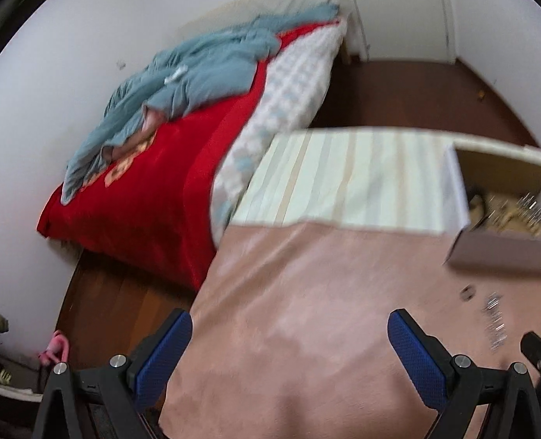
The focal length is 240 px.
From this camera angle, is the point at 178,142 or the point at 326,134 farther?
the point at 178,142

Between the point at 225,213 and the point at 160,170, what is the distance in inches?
7.10

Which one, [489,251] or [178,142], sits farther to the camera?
[178,142]

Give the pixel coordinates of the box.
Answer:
[509,249]

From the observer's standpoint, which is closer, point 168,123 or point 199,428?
point 199,428

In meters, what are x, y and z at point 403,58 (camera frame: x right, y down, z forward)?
(1.175, -1.539, 1.582)

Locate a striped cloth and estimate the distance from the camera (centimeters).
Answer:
(349, 183), 31.0 centimeters

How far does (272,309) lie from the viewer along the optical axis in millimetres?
246

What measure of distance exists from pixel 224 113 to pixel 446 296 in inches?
20.19

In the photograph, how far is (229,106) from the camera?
508 millimetres

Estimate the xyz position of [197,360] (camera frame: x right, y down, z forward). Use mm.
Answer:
(-88, 161, 235)

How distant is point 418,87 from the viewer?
1.218 m

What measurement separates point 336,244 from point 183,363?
233mm

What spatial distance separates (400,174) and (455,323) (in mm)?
208

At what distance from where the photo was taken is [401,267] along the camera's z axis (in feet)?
0.727

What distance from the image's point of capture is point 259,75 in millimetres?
604

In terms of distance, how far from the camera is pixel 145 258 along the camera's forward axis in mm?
560

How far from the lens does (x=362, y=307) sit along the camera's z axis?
21.3 cm

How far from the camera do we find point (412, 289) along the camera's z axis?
8.01 inches

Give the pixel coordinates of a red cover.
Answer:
(142, 194)
